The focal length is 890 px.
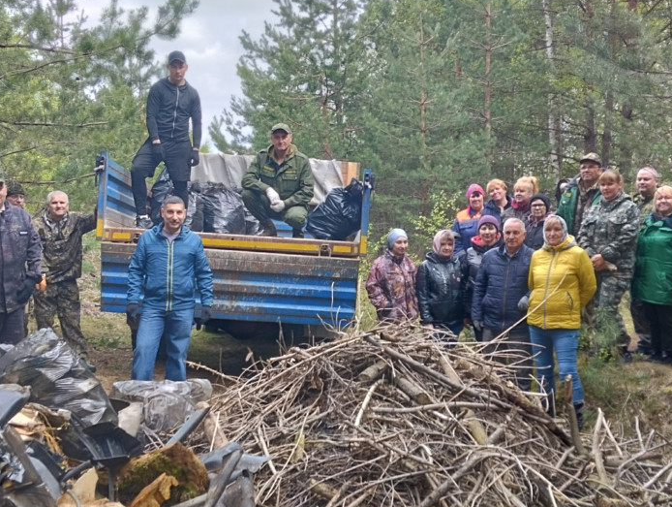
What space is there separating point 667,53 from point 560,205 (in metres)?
1.69

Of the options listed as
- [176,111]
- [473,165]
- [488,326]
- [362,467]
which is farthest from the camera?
[473,165]

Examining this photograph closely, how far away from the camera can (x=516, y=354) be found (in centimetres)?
542

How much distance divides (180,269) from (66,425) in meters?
2.79

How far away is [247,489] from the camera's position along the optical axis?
3.89 m

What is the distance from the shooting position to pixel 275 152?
8.70 meters

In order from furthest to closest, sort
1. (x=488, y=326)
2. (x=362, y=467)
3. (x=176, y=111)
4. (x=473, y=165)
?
(x=473, y=165)
(x=176, y=111)
(x=488, y=326)
(x=362, y=467)

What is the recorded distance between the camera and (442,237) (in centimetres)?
748

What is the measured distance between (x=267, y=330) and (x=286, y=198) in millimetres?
1309

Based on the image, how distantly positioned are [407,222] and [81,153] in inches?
363

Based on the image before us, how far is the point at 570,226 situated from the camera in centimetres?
816

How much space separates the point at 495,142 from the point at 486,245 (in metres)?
10.4

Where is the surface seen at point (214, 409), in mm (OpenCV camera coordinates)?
(-729, 936, 5319)

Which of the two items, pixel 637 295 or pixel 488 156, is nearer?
pixel 637 295

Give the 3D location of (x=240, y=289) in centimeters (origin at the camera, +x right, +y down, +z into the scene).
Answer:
(-85, 32, 794)

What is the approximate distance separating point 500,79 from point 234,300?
1114 centimetres

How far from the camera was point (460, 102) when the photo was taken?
670 inches

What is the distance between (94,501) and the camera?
12.9 feet

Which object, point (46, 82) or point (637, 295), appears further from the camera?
point (46, 82)

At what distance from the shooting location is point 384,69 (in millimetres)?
18480

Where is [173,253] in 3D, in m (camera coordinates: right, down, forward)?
(-1.32, 0.00, 7.24)

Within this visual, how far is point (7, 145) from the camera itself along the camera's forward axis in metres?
9.51

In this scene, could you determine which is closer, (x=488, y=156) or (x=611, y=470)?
(x=611, y=470)
